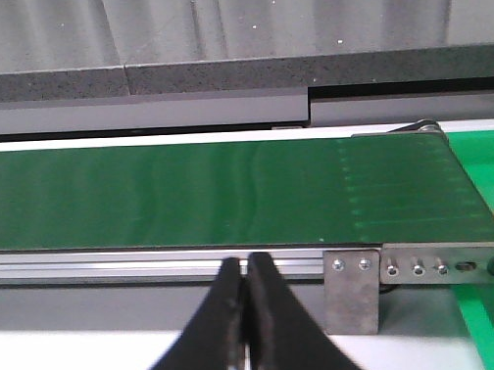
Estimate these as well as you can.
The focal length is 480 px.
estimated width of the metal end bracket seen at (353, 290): 33 mm
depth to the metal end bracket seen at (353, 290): 298 mm
